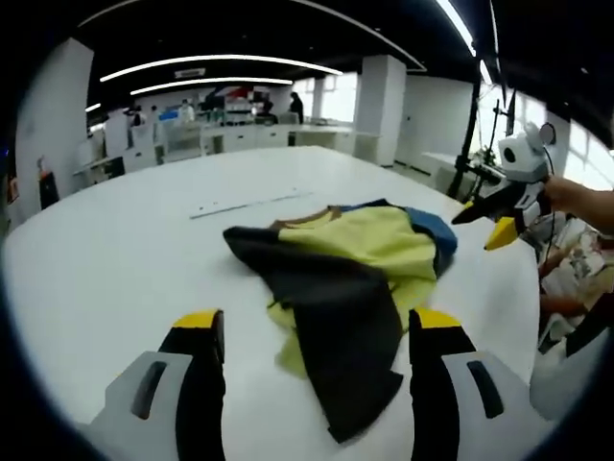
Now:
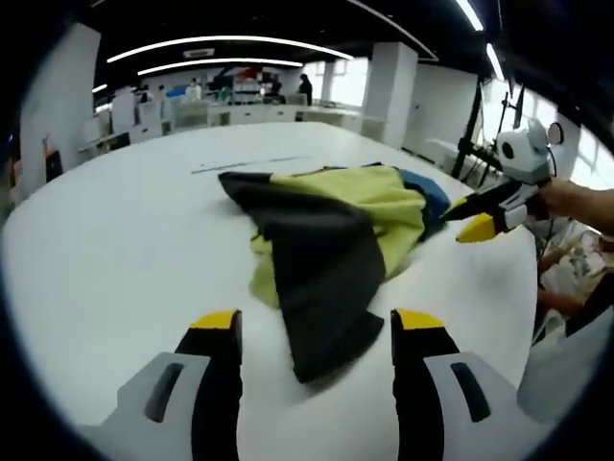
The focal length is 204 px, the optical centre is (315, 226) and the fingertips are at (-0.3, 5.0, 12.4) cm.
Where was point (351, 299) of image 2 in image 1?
[375, 363]
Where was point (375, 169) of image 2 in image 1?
[383, 211]
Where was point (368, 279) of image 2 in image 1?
[389, 343]
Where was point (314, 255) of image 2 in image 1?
[337, 331]
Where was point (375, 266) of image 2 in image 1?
[393, 329]
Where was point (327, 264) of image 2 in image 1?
[350, 336]
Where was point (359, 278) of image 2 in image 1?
[381, 344]
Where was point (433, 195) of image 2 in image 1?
[442, 237]
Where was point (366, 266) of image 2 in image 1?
[385, 331]
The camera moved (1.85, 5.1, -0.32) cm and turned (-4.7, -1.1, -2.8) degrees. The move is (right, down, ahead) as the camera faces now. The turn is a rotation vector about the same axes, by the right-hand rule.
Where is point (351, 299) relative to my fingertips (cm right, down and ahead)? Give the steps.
Match in image 1: (375, 363)
Lens distortion: too large to triangulate
Estimated depth ≈ 14.2 cm
Right of the camera ≈ 2.7 cm
Down from the camera ≈ 5.4 cm
From the fingertips = (right, down, depth) − fingertips = (2.7, 5.4, 14.2) − (-0.3, 5.0, 12.4) = (3.0, 0.4, 1.8) cm
Would closing now pinch that exact spot? no
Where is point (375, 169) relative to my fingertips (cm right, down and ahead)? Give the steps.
Match in image 1: (383, 211)
Lens distortion: too large to triangulate
Estimated depth ≈ 32.0 cm
Right of the camera ≈ 10.0 cm
Down from the camera ≈ -9.4 cm
From the fingertips = (right, down, depth) − fingertips = (10.0, -9.4, 32.0) − (-0.3, 5.0, 12.4) = (10.3, -14.4, 19.6) cm
Would closing now pinch that exact spot? no
